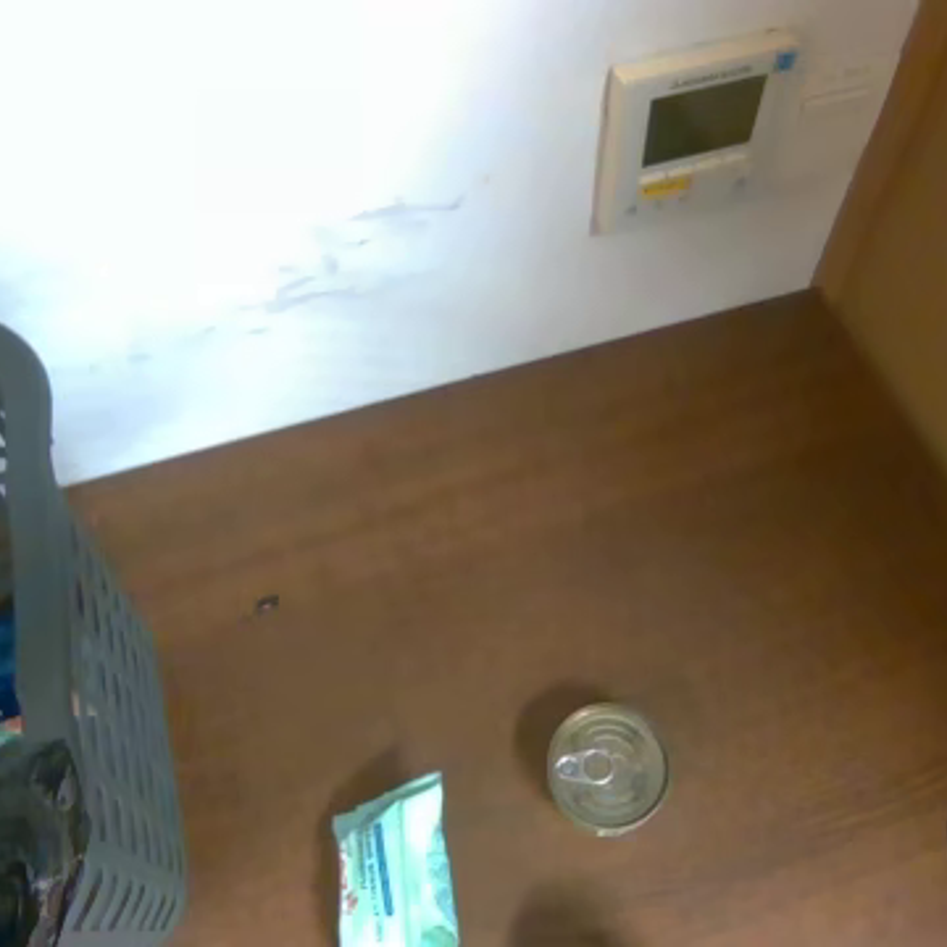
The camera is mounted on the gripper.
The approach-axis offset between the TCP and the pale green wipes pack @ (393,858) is 27.7 centimetres.
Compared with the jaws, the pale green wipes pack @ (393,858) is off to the left.
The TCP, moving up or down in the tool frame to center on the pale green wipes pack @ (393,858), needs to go 33.2 centimetres down.
